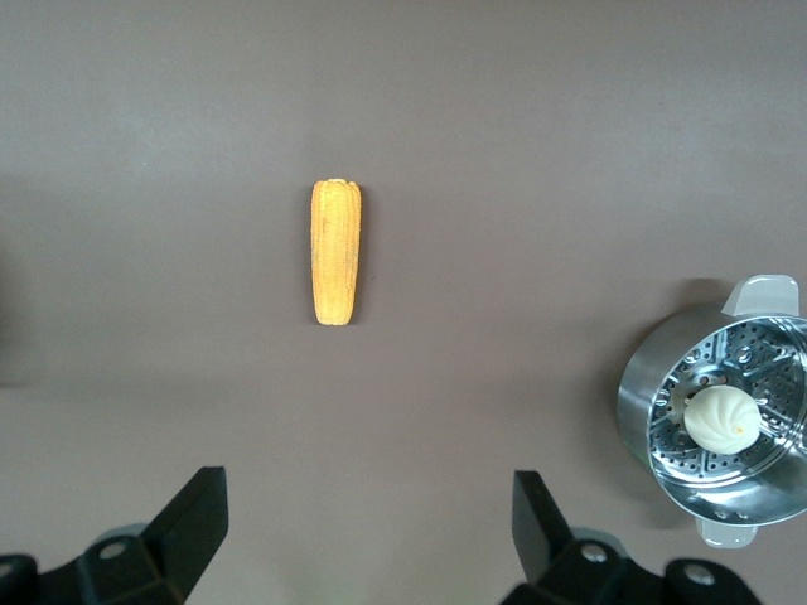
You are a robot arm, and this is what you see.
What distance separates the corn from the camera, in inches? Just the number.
19.4
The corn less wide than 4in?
Yes
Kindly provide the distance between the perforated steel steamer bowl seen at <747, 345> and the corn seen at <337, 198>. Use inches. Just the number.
19.7
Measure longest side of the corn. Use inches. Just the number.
6.0
